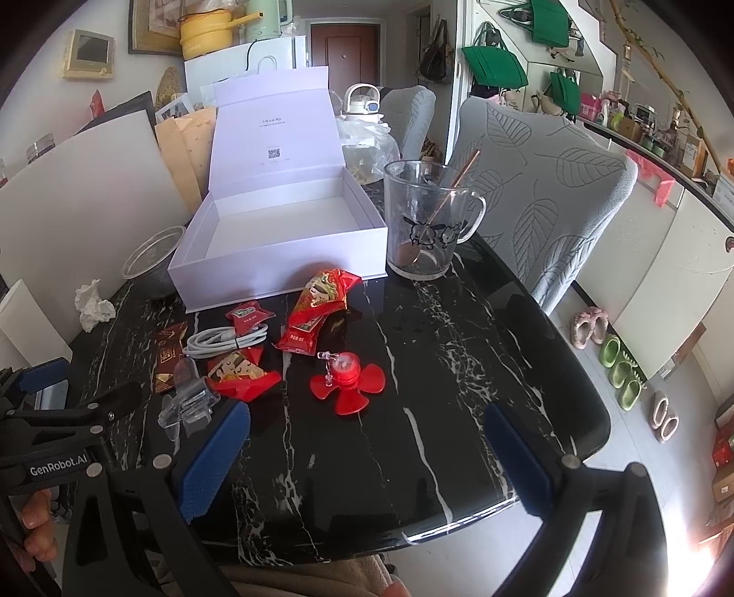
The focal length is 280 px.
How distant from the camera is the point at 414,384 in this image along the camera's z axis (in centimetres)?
21.4

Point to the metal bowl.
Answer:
(152,262)

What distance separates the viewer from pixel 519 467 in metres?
0.07

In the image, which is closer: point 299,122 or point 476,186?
point 299,122

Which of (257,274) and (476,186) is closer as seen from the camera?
(257,274)

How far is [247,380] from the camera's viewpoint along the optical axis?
0.610 feet

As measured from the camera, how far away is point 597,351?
1139mm

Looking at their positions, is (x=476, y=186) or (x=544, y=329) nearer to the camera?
(x=544, y=329)

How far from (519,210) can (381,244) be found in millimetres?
336

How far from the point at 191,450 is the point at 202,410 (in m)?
0.13

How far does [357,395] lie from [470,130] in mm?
625

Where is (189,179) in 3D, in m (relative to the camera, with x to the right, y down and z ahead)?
(-0.305, -0.240, 0.378)

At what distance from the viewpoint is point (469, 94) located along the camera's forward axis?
1.43 m

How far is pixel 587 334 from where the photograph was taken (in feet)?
3.79

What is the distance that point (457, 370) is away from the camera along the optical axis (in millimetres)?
222

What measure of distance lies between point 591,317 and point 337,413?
1.58 meters

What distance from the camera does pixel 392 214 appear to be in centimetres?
25.3

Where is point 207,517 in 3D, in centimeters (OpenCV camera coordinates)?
(-10.8, 13.8, 13.5)

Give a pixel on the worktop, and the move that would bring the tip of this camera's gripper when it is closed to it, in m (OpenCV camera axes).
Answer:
[413, 368], offset (0.038, 0.004, 0.096)
